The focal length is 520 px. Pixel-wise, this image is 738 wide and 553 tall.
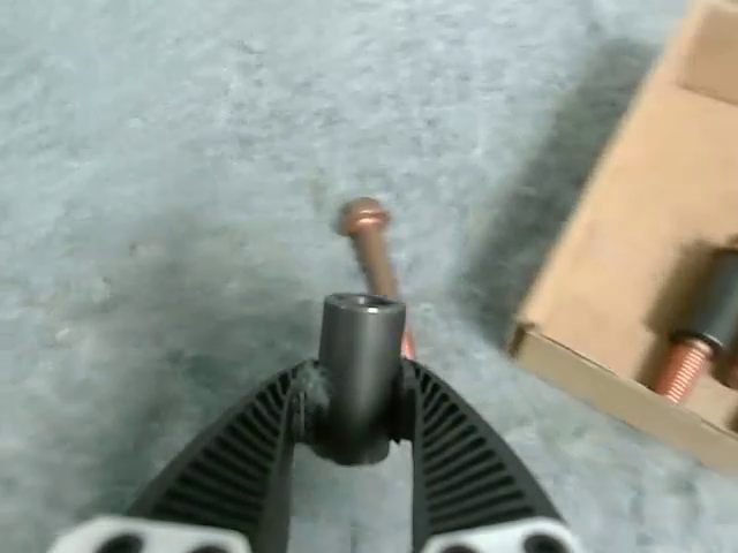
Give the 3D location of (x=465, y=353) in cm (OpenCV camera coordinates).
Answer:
(2.9, 2.7, 18.5)

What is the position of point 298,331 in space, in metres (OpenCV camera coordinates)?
(-0.032, 0.020, 0.195)

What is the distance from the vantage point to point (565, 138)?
221 millimetres

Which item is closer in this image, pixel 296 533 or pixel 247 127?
pixel 296 533

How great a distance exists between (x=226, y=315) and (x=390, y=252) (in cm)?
6.8

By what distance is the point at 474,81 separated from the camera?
0.240 meters

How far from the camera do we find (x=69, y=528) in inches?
6.76

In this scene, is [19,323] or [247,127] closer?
[19,323]

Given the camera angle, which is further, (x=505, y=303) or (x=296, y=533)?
(x=505, y=303)

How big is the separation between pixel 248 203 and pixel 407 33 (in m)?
0.118

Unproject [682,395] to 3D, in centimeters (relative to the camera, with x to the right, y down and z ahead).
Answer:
(9.3, 3.7, 16.3)

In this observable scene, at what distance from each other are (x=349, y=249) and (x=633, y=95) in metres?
0.141

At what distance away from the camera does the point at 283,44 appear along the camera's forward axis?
0.263 metres

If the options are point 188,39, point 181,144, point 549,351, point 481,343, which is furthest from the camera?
point 188,39

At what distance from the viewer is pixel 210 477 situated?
0.084 meters

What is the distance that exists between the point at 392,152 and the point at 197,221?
0.291ft

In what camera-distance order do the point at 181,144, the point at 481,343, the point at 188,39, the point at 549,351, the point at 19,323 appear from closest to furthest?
the point at 549,351 < the point at 481,343 < the point at 19,323 < the point at 181,144 < the point at 188,39

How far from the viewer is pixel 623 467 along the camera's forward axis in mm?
164

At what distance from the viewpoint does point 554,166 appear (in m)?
0.215

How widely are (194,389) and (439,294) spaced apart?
9.6 cm

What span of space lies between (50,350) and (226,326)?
6.9 cm

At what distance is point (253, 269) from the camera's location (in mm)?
208

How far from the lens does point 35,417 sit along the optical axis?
0.190 metres
